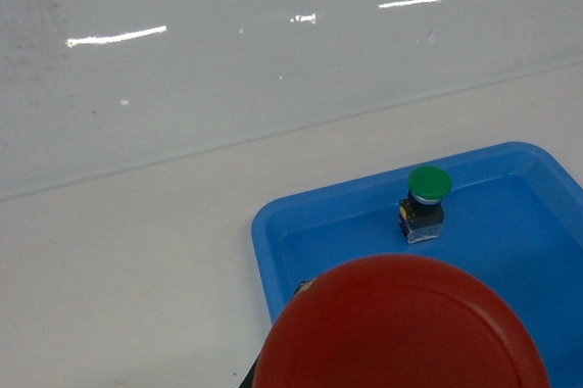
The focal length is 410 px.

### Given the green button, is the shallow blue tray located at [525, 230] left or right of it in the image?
Right

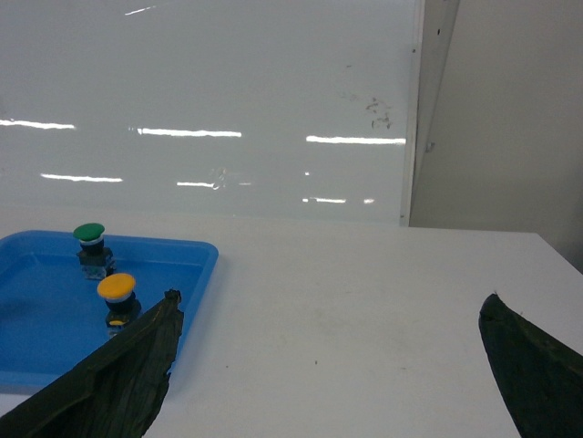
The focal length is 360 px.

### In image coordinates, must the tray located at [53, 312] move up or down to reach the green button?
Up

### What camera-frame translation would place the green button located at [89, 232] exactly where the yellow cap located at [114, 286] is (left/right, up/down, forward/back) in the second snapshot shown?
78 mm right, then 58 mm down, then 90 mm back

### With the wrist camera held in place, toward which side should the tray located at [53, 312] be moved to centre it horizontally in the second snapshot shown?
Right

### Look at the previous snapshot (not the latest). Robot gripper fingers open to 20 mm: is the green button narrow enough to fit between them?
No

